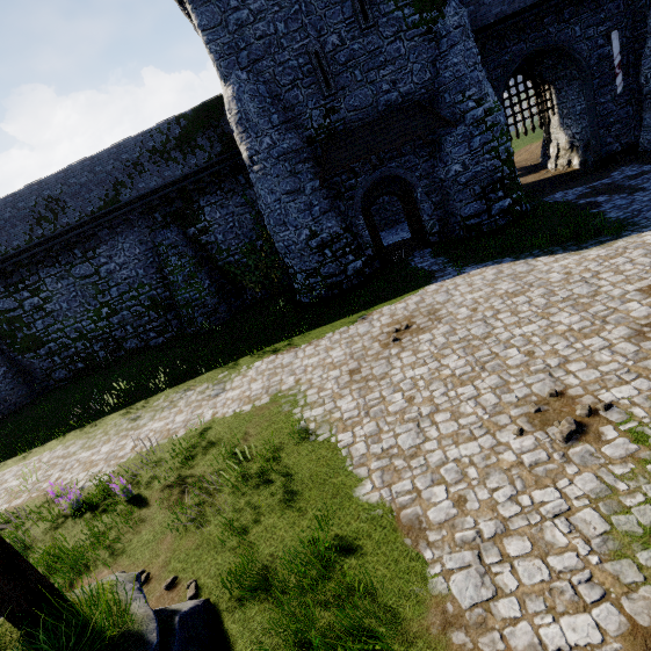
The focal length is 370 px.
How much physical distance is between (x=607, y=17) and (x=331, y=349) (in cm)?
2212

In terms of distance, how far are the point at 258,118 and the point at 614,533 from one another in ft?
55.2

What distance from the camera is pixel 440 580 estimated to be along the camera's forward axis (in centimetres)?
497

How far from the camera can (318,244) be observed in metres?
17.0

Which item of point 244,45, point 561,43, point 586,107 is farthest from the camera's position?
point 586,107

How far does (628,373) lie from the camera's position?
6.61 meters

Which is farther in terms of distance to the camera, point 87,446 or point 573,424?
point 87,446

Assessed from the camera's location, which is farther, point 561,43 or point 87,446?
point 561,43

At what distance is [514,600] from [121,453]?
11257 mm

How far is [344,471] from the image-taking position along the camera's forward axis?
287 inches

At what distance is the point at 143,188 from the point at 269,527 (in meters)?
18.3

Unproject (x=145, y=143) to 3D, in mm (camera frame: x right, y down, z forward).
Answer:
(-8932, -9092, 18271)

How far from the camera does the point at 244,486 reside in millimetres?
8074

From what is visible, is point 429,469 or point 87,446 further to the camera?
point 87,446

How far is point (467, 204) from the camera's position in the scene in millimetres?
17112

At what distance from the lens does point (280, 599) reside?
5.63 metres

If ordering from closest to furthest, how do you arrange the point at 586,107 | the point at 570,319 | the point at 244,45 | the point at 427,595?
the point at 427,595 → the point at 570,319 → the point at 244,45 → the point at 586,107

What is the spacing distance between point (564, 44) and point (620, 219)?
11.7 meters

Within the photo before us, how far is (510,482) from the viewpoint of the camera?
5.74 metres

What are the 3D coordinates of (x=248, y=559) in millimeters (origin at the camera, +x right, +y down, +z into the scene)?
(-1245, 3816, 6217)

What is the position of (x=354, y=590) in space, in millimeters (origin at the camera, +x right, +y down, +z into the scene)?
(410, 3687, 5318)

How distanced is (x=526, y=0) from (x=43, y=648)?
26.0m

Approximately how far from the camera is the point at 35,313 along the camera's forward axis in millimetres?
21781
